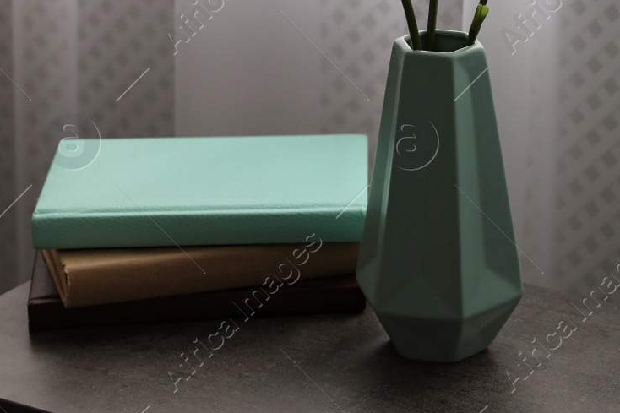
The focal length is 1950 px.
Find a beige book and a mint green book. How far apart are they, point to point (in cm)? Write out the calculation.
Beige book: pixel (187, 268), depth ≈ 118.7 cm
Mint green book: pixel (204, 191), depth ≈ 122.5 cm
Offset in the image plane ≈ 4.3 cm
Depth offset = 122.5 - 118.7 = 3.8 cm
Total distance = √(offset in the image plane² + depth offset²) = √(4.3² + 3.8²) = 5.7 cm
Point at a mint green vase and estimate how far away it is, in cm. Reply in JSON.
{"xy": [439, 205], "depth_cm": 114.2}
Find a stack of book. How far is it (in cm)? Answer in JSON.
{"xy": [198, 230], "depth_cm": 119.3}
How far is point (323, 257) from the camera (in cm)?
120.8
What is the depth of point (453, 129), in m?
1.14
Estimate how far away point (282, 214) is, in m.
1.20
